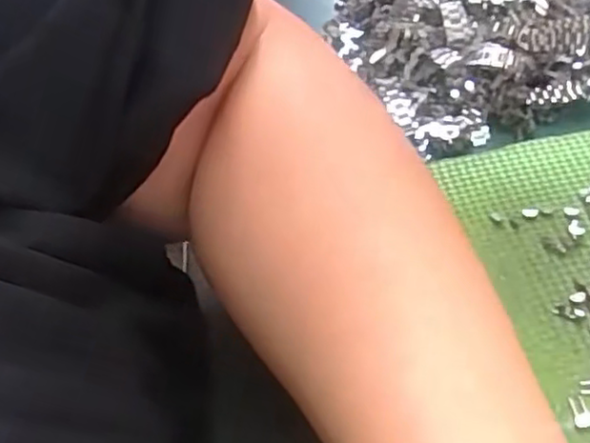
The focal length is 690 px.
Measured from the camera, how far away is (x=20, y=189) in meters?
0.198

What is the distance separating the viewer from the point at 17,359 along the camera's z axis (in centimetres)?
17.5

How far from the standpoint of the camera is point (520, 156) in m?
0.332

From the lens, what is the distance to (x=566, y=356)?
0.251 metres

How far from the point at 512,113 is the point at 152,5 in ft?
0.722

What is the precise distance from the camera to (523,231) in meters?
0.299

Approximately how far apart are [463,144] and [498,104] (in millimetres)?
30

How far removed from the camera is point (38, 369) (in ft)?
0.581

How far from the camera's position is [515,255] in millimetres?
291

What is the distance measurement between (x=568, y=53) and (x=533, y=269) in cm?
14.3

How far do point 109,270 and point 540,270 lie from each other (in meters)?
0.173

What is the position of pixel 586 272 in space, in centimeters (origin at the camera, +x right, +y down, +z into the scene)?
(12.2, 2.2, 27.5)

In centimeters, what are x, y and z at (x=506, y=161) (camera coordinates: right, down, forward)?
(10.6, -3.0, 33.2)

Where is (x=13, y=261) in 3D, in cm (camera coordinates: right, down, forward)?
(-6.7, 0.9, 17.9)

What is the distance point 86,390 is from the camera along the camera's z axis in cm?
18.2

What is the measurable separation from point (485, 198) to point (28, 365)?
21.3 centimetres

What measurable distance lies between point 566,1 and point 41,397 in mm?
357

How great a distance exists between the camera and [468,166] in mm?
337
